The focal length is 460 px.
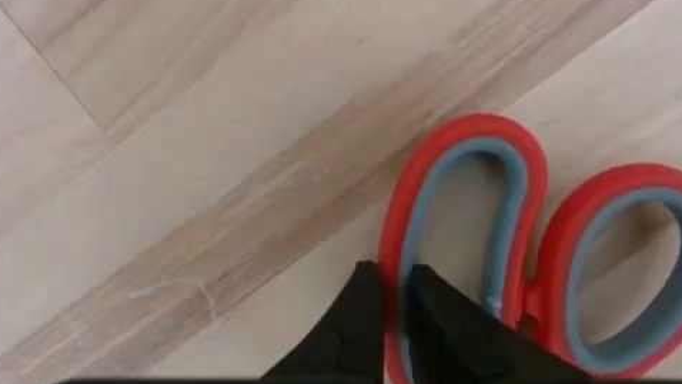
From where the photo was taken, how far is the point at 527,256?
10.3cm

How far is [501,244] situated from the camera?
9.8 centimetres

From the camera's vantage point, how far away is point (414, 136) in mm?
95

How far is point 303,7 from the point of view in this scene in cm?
9.2

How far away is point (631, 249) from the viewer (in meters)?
0.100

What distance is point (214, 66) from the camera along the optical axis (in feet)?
0.306

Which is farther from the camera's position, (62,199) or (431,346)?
(62,199)

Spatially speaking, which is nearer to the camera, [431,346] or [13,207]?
[431,346]

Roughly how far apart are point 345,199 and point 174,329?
1.86 inches

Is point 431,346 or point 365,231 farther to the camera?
point 365,231

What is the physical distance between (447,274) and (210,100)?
0.063m

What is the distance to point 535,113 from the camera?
9.4 cm

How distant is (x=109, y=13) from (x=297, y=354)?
0.250 ft

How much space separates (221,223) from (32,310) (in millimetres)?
47

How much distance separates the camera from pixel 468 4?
9.2 centimetres

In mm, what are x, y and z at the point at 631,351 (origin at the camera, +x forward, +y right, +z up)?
(100, 65, -36)

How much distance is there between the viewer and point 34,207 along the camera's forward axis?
0.317 feet

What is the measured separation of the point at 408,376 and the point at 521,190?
0.150 feet

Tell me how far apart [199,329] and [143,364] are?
1.5 cm

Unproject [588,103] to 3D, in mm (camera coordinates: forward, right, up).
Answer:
(94, 51, 18)

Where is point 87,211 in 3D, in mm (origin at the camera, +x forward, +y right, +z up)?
(97, -53, -4)
